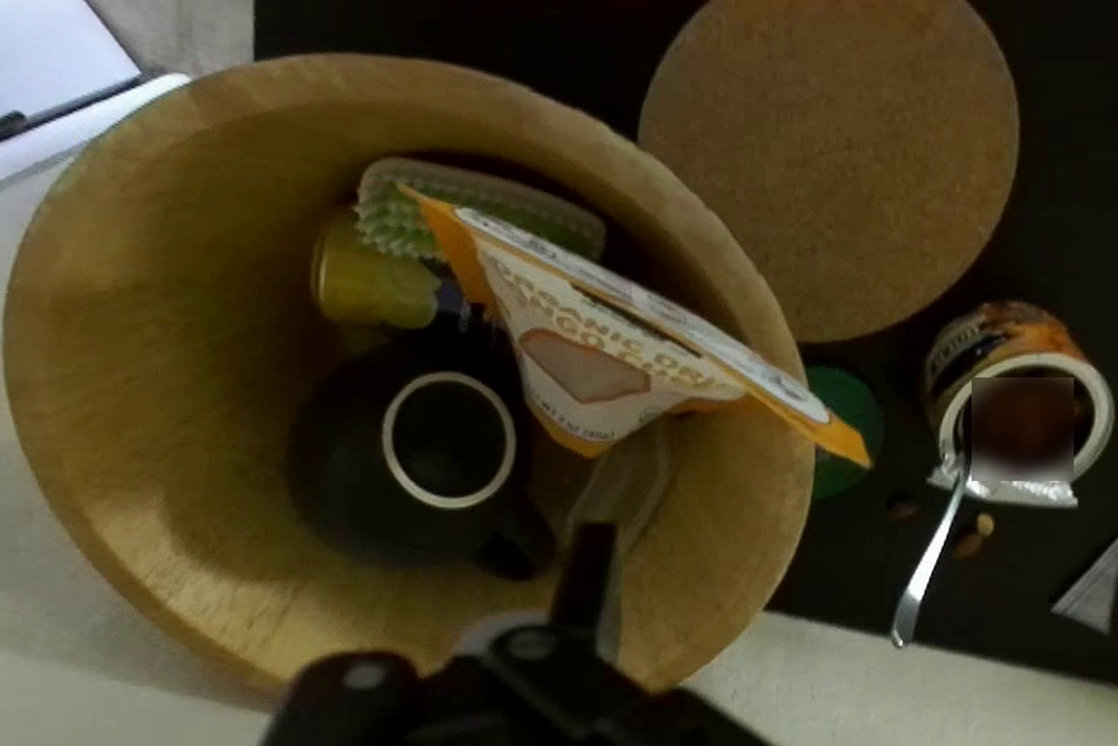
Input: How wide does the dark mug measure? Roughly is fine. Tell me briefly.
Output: Best guess: 11 cm.
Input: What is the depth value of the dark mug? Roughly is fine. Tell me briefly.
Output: Around 39 cm.
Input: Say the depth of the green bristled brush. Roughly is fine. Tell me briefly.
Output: Roughly 39 cm.
